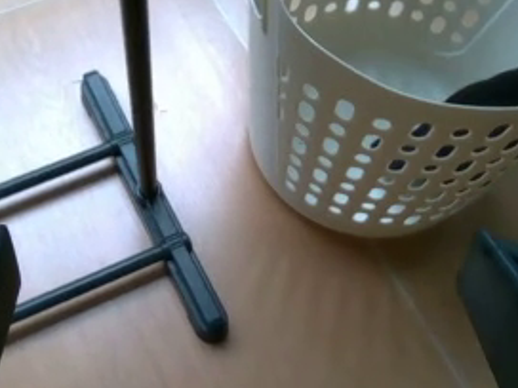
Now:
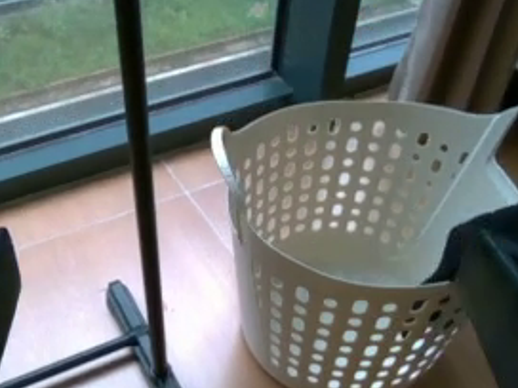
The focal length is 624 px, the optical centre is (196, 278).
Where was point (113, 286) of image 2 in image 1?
[89, 78]
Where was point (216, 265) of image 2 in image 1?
[217, 52]
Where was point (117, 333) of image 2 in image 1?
[95, 140]
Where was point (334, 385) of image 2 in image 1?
[360, 217]
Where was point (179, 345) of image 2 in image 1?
[170, 153]
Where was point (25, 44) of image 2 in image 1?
out of view
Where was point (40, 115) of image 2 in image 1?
out of view
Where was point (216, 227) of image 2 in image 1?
[219, 1]
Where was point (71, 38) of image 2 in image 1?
out of view
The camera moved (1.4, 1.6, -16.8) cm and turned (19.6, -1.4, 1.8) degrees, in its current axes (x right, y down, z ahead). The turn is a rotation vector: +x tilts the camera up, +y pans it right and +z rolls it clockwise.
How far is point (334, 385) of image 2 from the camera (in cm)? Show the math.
In image 1: (360, 217)
Lens distortion: small
With the camera's turn undone = (360, 217) rotated by (-19.6, 1.4, -1.8) degrees = (382, 428)
Disparity in x = 382 - 334 = 48 px
Pixels from centre = 382 - 196 = 186 px
Depth = (focal length * move right - pixels from centre * move ahead) / disparity = (624 * 1.4 - 186 * (-16.8)) / 48 = (873.6 - (-3124.8)) / 48 = 3998.4 / 48 = 83.3 cm
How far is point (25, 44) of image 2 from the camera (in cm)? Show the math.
In image 1: out of view, so can't triangulate
Depth ≈ 102.2 cm
